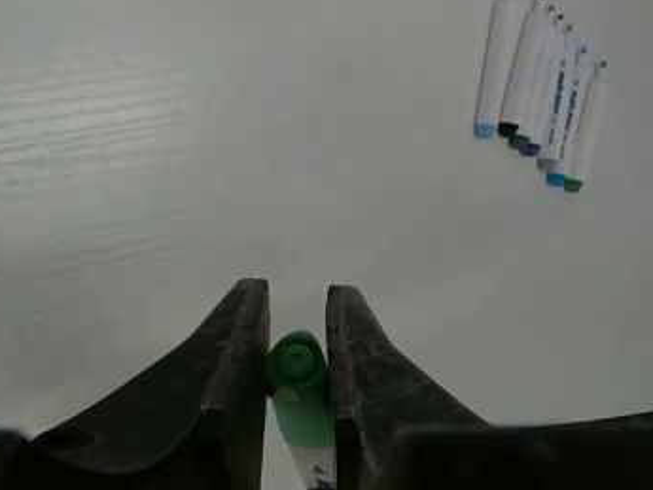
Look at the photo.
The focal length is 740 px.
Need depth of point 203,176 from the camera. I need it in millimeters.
About 329 millimeters
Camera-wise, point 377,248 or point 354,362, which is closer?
Point 354,362
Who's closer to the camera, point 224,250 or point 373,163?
Point 224,250
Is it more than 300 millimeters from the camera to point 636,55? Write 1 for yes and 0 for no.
1
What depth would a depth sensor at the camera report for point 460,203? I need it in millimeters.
About 452 millimeters
